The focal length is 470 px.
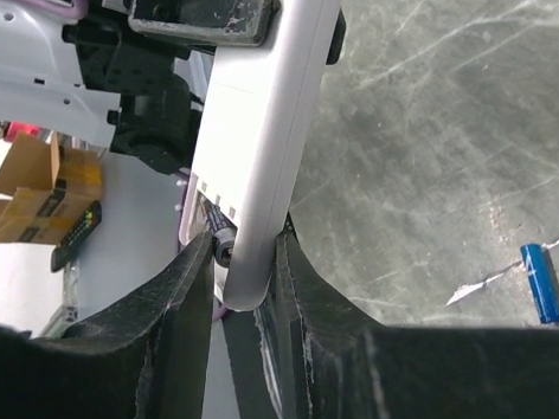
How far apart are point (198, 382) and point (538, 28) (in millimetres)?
307

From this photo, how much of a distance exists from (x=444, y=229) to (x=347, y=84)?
0.17m

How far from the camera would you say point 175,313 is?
83 mm

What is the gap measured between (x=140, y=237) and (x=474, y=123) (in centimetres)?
48.4

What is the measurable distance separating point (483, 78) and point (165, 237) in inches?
16.70

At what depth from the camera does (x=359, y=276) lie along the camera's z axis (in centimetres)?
36.0

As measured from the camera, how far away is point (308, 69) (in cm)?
12.5

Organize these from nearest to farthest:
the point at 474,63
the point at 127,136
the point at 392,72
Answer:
the point at 474,63, the point at 392,72, the point at 127,136

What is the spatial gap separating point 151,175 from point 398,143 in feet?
1.39

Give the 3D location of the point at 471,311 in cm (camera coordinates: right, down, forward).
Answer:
(11.7, 6.2, 29.1)

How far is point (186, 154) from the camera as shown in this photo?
1.487 ft

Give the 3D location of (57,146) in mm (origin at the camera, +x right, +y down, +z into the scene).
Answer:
(-365, -104, 746)

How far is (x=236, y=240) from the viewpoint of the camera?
0.14 meters

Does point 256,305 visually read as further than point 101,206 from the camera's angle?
No

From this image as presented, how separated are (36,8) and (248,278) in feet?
0.84

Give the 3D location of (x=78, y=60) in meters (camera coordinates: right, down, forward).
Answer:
(-0.137, -0.101, 0.306)

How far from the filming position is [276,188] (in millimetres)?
131

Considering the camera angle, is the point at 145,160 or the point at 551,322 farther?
the point at 145,160

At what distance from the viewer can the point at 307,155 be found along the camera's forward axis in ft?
1.43

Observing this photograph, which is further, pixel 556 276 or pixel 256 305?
pixel 556 276

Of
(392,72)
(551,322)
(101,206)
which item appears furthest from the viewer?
(101,206)

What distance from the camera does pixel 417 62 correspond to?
0.36 meters

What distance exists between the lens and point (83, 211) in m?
0.82
